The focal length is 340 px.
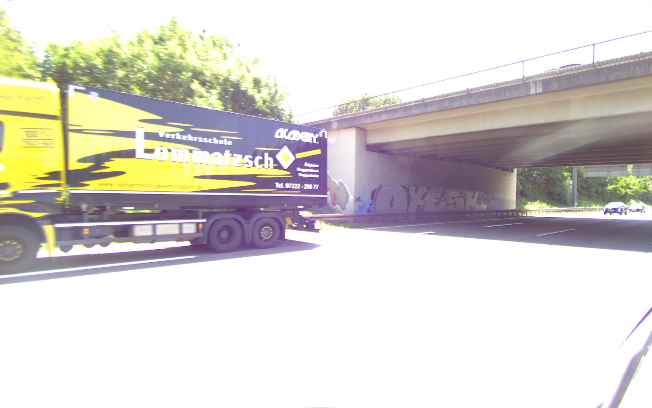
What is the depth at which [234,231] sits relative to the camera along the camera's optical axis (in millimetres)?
10063

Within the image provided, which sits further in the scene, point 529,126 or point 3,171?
point 529,126

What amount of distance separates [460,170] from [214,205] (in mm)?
26971

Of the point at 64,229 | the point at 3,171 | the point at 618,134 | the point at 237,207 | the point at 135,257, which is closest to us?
the point at 3,171

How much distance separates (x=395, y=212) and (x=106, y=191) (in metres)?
17.1

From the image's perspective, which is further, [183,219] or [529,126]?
[529,126]

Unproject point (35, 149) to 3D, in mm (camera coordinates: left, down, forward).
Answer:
(6119, -1051, 7211)

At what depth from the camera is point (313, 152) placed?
1163cm

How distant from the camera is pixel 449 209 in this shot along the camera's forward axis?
30060 mm

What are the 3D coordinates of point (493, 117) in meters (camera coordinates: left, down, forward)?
(-8.69, -4.02, 17.09)

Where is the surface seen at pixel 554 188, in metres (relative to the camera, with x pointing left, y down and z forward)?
(-37.83, -1.78, 54.79)

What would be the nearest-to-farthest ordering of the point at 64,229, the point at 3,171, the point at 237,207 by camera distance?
the point at 3,171
the point at 64,229
the point at 237,207

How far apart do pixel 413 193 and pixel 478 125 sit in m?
9.49

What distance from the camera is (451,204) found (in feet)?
99.5

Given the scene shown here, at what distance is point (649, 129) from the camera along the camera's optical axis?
17147mm

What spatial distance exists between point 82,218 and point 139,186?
1.36 meters

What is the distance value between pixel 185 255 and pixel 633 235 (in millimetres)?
17975

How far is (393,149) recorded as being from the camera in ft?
88.1

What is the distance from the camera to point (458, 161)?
30900mm

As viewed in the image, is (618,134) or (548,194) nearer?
(618,134)

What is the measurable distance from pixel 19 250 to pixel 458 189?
101 feet

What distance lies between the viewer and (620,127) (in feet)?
58.4

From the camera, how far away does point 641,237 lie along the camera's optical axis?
13.4 m
